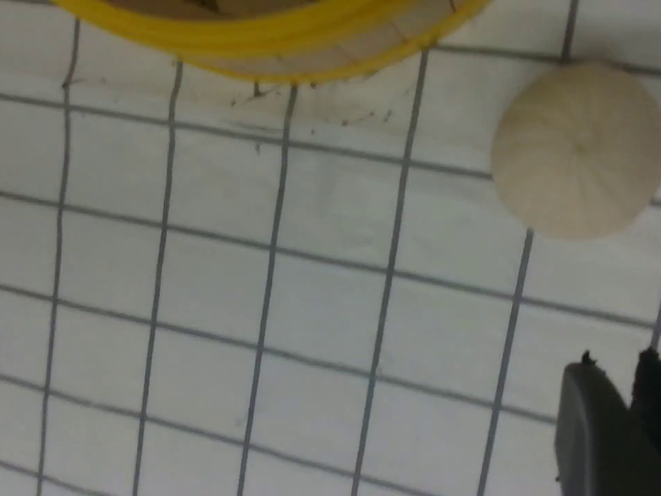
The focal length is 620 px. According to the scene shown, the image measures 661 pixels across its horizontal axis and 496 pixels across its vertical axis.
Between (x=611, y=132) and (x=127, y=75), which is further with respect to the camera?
(x=127, y=75)

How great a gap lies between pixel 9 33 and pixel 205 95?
0.351 feet

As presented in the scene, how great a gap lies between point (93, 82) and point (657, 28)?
22.4 cm

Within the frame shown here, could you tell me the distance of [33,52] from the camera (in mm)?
291

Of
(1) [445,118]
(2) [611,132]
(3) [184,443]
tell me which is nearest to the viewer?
(2) [611,132]

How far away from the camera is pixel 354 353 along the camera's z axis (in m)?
0.25

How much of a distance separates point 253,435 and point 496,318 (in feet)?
0.38

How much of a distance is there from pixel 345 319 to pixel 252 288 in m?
0.04

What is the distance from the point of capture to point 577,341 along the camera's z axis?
0.22 m

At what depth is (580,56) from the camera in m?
0.21

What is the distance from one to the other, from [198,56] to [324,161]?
0.202 feet

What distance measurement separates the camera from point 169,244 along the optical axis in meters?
0.27

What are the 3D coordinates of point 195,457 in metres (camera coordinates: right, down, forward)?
(-0.059, 0.092, 0.277)

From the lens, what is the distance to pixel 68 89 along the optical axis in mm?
285

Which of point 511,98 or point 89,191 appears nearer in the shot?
point 511,98

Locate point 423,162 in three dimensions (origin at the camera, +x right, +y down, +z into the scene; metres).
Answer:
(0.035, -0.032, 0.231)

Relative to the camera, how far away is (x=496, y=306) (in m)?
0.23

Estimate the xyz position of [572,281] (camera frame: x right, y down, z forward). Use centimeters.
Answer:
(8.6, 1.2, 21.8)

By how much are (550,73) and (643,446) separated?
140 mm

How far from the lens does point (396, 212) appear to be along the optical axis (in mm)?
235

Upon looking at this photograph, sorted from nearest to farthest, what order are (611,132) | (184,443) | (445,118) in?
(611,132)
(445,118)
(184,443)

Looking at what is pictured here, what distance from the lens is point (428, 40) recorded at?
0.22 metres

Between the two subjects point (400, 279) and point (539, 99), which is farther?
point (400, 279)
